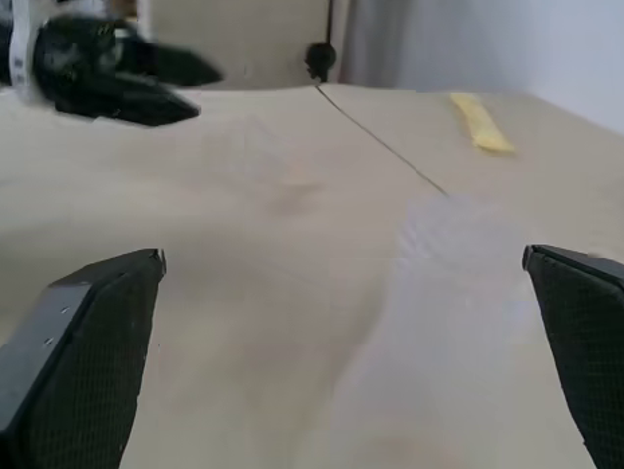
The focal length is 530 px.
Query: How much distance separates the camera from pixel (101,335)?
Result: 7 centimetres
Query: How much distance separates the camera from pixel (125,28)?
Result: 34 centimetres
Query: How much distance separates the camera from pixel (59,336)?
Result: 7 centimetres
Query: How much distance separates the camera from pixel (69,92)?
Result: 32 centimetres
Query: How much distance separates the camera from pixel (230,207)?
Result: 43 centimetres
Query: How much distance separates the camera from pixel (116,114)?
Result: 33 centimetres
